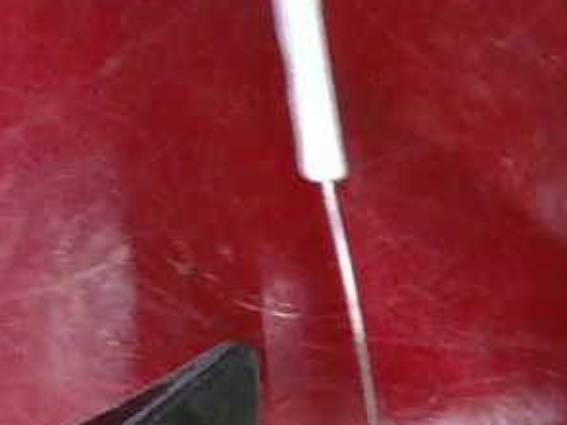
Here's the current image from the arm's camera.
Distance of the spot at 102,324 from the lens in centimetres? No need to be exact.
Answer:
It's about 16cm away.
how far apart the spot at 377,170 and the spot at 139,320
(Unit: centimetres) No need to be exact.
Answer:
The distance is about 5cm.
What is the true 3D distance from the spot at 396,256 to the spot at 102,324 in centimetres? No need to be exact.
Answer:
5cm
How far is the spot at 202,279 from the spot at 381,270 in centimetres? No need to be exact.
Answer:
Looks like 3cm.
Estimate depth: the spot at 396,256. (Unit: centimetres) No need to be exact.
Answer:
I'd estimate 15cm.
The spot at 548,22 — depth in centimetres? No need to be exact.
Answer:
Somewhere near 14cm.
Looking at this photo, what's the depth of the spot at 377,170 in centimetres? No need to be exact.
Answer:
It's roughly 15cm from the lens.
